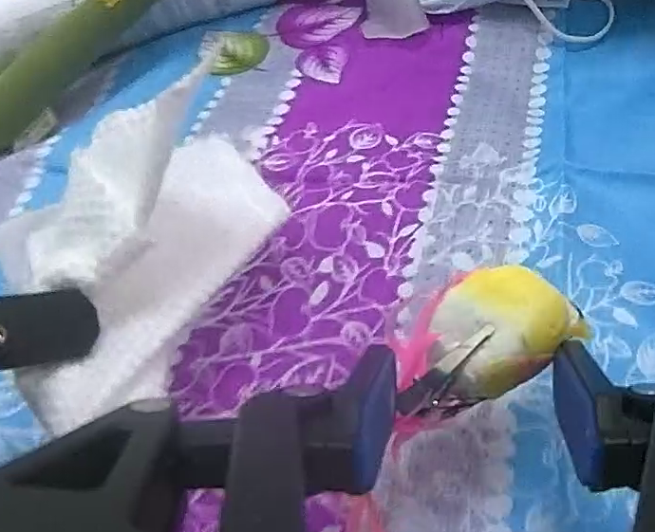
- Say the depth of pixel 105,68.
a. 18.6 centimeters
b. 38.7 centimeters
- b. 38.7 centimeters
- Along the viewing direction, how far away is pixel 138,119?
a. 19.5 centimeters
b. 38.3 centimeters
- a. 19.5 centimeters
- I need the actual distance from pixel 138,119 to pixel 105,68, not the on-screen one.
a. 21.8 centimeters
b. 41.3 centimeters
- a. 21.8 centimeters
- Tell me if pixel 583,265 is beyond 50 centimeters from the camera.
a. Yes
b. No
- b. No
